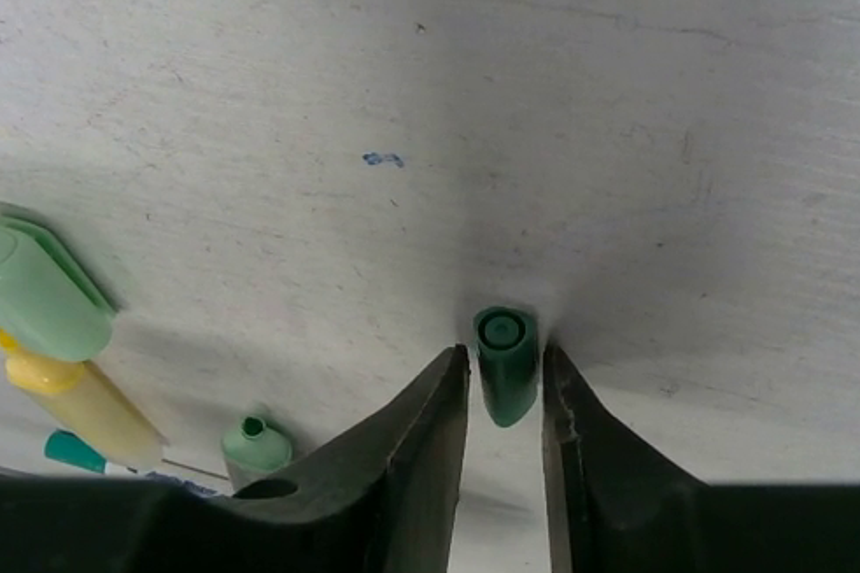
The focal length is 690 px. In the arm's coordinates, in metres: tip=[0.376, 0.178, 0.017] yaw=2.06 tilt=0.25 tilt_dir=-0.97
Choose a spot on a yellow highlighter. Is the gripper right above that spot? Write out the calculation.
Yellow highlighter: at (74, 391)
Going straight down, the gripper lands at: (503, 363)
Gap right in the picture ≈ -0.146 m
Gap up in the picture ≈ -0.070 m
Picture right, in the arm's axes = (cos(yaw), sin(yaw)) = (cos(2.06), sin(2.06)) = (-0.470, 0.883)
Picture up, in the arm's axes = (-sin(yaw), cos(yaw)) = (-0.883, -0.470)
Move = gap right × picture right + gap up × picture up = -0.146 × (-0.470, 0.883) + (-0.070) × (-0.883, -0.470) = (0.130, -0.096) m
New position = tip + move = (0.376, 0.178) + (0.130, -0.096) = (0.506, 0.082) m
Length of the move = √(0.130² + (-0.096)²) = 0.162 m
Lined up (within 0.02 m)? 0.162 ≥ 0.02, so no
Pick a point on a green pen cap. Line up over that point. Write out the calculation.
Green pen cap: at (507, 351)
Going straight down, the gripper lands at: (503, 363)
Gap right in the picture ≈ 0.003 m
Gap up in the picture ≈ 0.016 m
Picture right, in the arm's axes = (cos(yaw), sin(yaw)) = (cos(2.06), sin(2.06)) = (-0.470, 0.883)
Picture up, in the arm's axes = (-sin(yaw), cos(yaw)) = (-0.883, -0.470)
Move = gap right × picture right + gap up × picture up = 0.003 × (-0.470, 0.883) + 0.016 × (-0.883, -0.470) = (-0.016, -0.005) m
New position = tip + move = (0.376, 0.178) + (-0.016, -0.005) = (0.360, 0.173) m
Length of the move = √((-0.016)² + (-0.005)²) = 0.017 m
Lined up before the move (within 0.02 m)? 0.017 < 0.02, so yes
